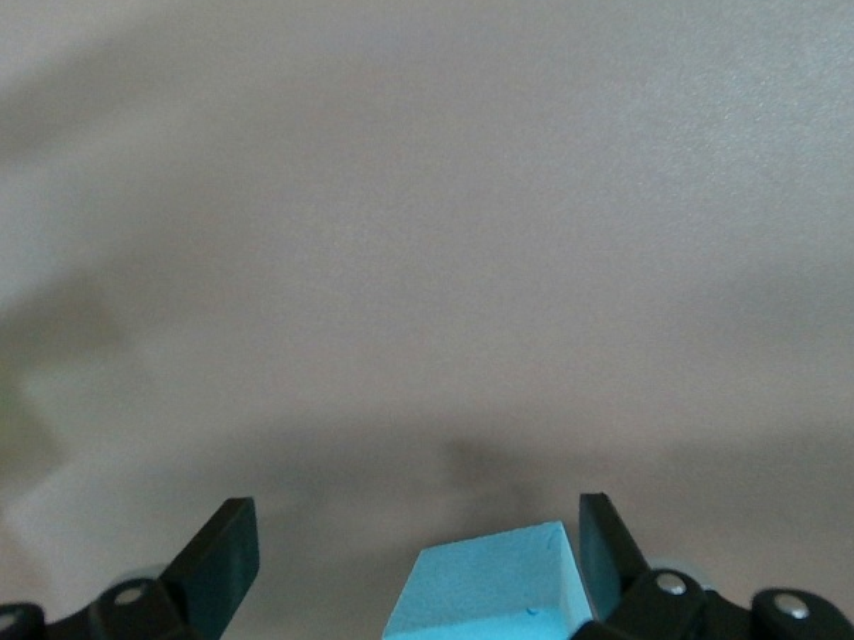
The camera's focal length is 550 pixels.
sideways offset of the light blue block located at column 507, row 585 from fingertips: Right: 2.7 cm
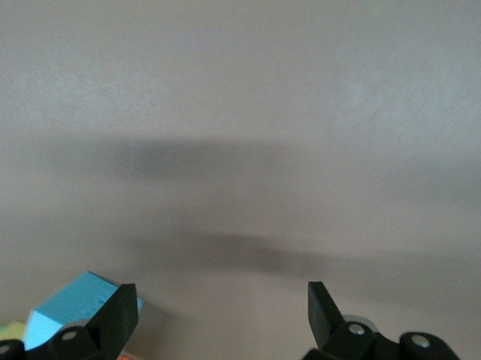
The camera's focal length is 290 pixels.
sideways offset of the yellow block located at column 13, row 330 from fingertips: Left: 20.9 cm
